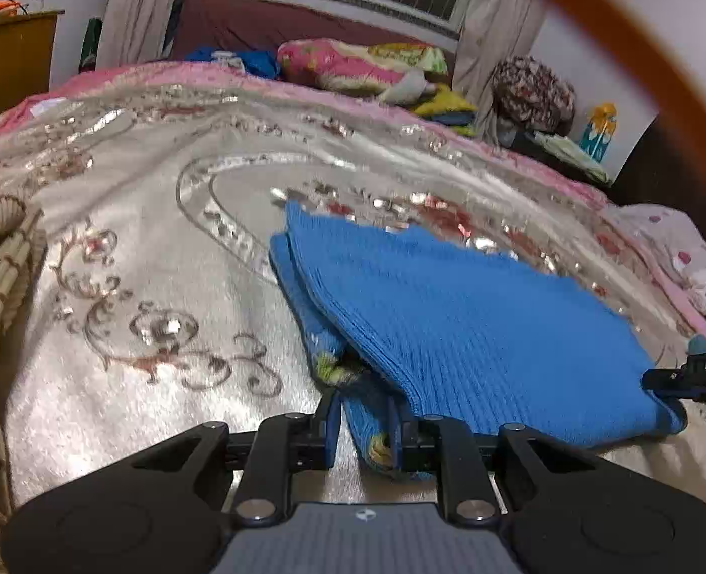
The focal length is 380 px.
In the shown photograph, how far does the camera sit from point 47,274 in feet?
0.595

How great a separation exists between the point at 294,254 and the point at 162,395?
122mm

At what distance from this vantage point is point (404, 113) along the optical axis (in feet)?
3.665

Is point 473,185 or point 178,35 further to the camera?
point 178,35

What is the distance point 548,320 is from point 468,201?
0.310m

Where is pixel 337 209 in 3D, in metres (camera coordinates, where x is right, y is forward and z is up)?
(-0.016, 0.373, 0.078)

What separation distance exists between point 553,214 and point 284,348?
27.53 inches

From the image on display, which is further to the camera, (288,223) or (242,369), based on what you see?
(288,223)

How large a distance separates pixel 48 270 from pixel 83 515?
211mm

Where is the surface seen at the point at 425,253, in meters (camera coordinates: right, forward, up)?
(0.061, 0.314, 0.029)

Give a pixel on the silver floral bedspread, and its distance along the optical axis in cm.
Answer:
(161, 264), 21.8 cm

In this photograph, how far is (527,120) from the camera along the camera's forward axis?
1.684 meters

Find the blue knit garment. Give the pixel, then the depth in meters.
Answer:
[463, 325], 0.231 meters

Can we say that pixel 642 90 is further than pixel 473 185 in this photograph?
Yes

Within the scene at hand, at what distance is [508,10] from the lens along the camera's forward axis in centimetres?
157.7

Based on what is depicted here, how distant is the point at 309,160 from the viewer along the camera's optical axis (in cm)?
45.8

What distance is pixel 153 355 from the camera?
0.538 ft

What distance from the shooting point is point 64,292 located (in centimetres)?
17.7

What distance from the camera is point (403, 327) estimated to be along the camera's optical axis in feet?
0.680
